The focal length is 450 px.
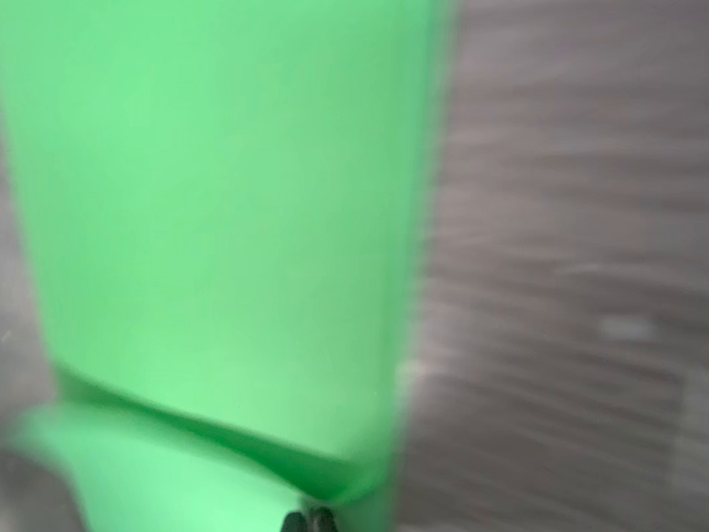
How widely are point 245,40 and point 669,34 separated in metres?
0.05

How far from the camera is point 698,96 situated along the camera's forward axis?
5.3 centimetres

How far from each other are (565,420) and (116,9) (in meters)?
0.10

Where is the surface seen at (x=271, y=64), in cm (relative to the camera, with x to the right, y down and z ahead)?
(-1.3, -2.9, 6.9)

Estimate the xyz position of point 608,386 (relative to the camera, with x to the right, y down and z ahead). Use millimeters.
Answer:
(34, 16, 64)

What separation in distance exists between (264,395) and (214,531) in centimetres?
4.5

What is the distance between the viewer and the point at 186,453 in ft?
0.34

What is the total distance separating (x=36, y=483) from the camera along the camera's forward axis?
5.87 inches

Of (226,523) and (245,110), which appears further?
(226,523)

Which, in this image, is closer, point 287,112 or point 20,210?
point 287,112

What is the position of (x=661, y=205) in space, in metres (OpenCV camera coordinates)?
(0.036, -0.007, 0.057)

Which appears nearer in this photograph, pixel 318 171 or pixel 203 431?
pixel 318 171

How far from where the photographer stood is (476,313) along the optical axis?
0.07 metres

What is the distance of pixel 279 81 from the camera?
6.9 centimetres

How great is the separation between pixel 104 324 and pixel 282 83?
0.235 ft

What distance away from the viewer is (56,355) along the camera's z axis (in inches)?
4.67

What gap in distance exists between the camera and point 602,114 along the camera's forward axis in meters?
0.06

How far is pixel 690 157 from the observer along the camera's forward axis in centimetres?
5.5

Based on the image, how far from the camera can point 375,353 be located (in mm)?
78

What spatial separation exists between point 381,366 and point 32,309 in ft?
0.34

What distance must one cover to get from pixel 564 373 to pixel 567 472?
0.050ft
